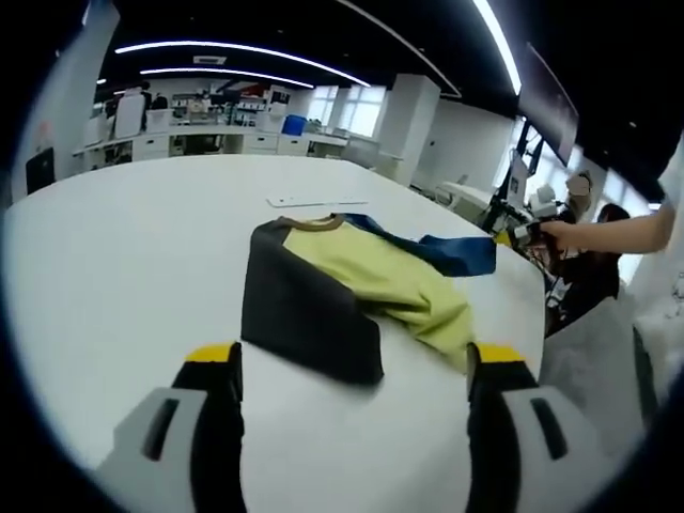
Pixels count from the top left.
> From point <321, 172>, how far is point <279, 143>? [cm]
About 174.4cm apart.
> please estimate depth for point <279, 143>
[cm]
Looks like 219.2cm.
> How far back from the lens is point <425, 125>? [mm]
The camera is 4246mm from point <425, 125>.
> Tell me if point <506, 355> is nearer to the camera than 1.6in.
no
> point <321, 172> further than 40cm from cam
yes
